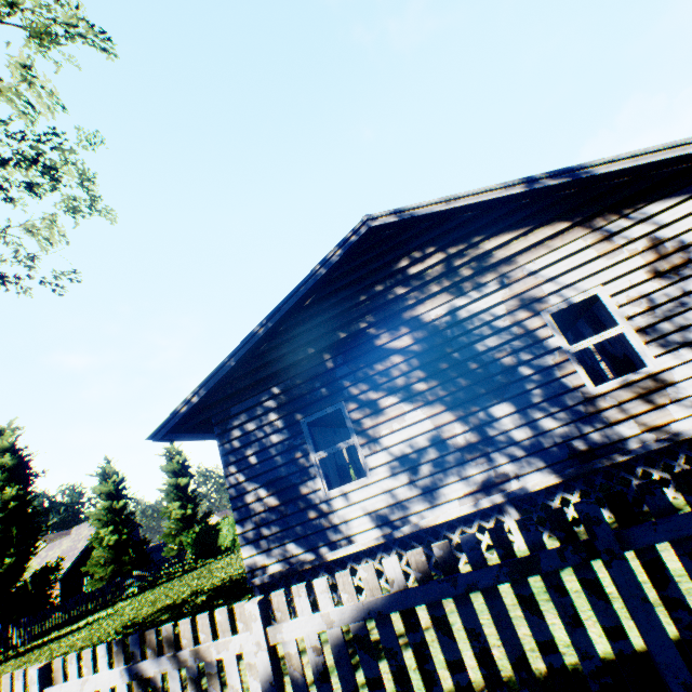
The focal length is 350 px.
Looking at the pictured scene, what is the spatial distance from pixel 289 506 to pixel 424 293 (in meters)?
5.03

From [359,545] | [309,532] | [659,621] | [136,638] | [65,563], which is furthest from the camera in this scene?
[65,563]

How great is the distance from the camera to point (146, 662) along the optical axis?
2.89 metres

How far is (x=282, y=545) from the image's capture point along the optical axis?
22.1 ft

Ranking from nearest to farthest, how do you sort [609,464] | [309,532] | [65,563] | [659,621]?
[659,621], [609,464], [309,532], [65,563]

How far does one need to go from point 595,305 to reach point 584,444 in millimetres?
6800

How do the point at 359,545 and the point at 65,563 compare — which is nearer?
the point at 359,545

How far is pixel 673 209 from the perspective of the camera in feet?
19.1

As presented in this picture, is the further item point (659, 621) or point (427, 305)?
point (427, 305)

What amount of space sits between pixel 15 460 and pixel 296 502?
89.2 feet

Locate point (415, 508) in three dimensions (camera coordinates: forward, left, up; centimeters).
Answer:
(609, -123, -287)

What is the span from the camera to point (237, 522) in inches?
282

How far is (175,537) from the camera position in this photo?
109 feet

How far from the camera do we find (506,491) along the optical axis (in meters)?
5.63

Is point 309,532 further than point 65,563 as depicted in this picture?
No

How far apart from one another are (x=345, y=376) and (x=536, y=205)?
4.94m

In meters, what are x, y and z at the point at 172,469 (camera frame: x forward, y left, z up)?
(35.84, 17.98, -12.83)

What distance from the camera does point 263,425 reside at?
7480 mm

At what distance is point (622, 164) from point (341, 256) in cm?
504

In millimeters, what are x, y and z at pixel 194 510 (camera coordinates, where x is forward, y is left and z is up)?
(34938, 15340, -16650)

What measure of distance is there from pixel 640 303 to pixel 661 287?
393mm

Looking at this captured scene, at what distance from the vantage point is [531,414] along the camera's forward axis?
582 cm

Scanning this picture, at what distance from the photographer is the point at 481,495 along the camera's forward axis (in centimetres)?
580
